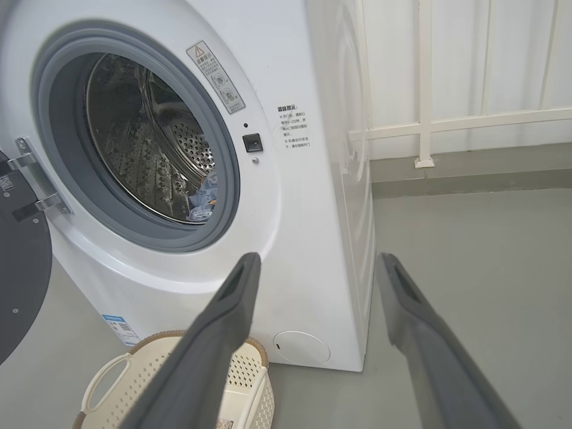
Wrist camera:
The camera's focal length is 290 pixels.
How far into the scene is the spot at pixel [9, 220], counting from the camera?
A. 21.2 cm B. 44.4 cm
B. 44.4 cm
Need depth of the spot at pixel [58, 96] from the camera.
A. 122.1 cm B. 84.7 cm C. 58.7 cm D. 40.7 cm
D. 40.7 cm
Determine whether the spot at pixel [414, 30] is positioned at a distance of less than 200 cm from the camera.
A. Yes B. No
A. Yes
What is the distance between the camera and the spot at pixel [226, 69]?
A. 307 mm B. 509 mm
A. 307 mm
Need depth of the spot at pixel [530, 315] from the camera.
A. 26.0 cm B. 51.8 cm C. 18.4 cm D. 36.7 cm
B. 51.8 cm
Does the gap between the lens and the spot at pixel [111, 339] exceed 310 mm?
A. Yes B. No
A. Yes
